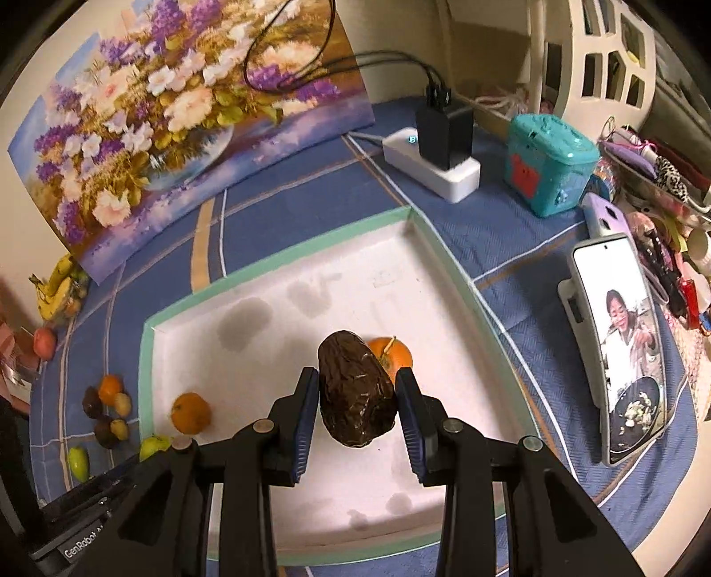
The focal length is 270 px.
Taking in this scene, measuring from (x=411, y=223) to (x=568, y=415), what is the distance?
0.660ft

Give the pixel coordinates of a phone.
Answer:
(620, 337)

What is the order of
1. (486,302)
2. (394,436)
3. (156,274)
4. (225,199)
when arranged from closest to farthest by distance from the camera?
(394,436) < (486,302) < (156,274) < (225,199)

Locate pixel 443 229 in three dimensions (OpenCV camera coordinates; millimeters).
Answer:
(82, -69, 235)

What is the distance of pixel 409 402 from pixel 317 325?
0.452ft

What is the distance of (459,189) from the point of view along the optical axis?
237mm

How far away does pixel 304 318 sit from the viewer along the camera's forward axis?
0.722 ft

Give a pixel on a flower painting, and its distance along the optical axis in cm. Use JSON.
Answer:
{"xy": [186, 119], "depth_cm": 25.9}

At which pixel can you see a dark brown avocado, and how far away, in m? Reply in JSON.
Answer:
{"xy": [355, 394], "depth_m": 0.101}

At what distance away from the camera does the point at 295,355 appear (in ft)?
0.679

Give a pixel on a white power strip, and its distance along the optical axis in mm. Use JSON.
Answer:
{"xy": [431, 170], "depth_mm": 240}

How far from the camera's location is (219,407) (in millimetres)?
199

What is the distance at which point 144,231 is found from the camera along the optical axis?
13.47 inches

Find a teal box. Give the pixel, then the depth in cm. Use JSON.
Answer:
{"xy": [549, 164], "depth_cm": 16.6}

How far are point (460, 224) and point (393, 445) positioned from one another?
0.196 m

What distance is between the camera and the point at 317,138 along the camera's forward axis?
34.6 centimetres

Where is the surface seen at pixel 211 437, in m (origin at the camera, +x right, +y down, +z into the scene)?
(-0.120, 0.112, 0.187)

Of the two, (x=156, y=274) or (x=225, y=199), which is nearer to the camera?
(x=156, y=274)

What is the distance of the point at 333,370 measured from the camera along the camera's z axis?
0.369 ft

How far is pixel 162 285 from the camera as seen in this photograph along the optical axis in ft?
0.940

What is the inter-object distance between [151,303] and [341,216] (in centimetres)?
26.1

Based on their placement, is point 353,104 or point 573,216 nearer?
point 573,216
